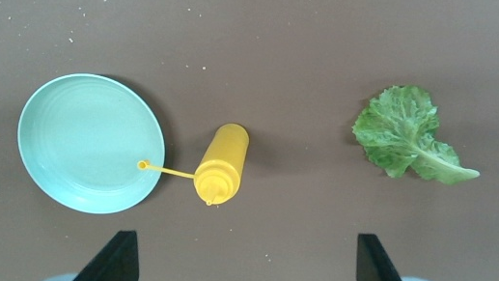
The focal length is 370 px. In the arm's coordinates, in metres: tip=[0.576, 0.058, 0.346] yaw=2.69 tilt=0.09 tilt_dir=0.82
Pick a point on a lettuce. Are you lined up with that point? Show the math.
Lettuce: at (394, 128)
Where the gripper would land: (271, 97)
Gap right in the image ≈ 0.162 m
Gap up in the image ≈ -0.041 m
Image right, in the arm's axes = (cos(yaw), sin(yaw)) = (cos(2.69), sin(2.69)) = (-0.900, 0.436)
Image up, in the arm's axes = (-sin(yaw), cos(yaw)) = (-0.436, -0.900)
Move = gap right * image right + gap up * image up = 0.162 * (-0.900, 0.436) + (-0.041) * (-0.436, -0.900) = (-0.128, 0.108) m
New position = tip + move = (0.576, 0.058) + (-0.128, 0.108) = (0.448, 0.166) m
Distance to move = sqrt((-0.128)^2 + 0.108^2) = 0.167 m
Lined up (within 0.02 m)? 0.167 >= 0.02, so no
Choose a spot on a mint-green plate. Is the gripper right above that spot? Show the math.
Mint-green plate: at (87, 128)
Where the gripper would land: (271, 97)
Gap right in the image ≈ -0.256 m
Gap up in the image ≈ -0.041 m
Image right, in the arm's axes = (cos(yaw), sin(yaw)) = (cos(2.69), sin(2.69)) = (-0.900, 0.436)
Image up, in the arm's axes = (-sin(yaw), cos(yaw)) = (-0.436, -0.900)
Move = gap right * image right + gap up * image up = -0.256 * (-0.900, 0.436) + (-0.041) * (-0.436, -0.900) = (0.248, -0.075) m
New position = tip + move = (0.576, 0.058) + (0.248, -0.075) = (0.824, -0.017) m
Distance to move = sqrt(0.248^2 + (-0.075)^2) = 0.259 m
Lined up (within 0.02 m)? 0.259 >= 0.02, so no
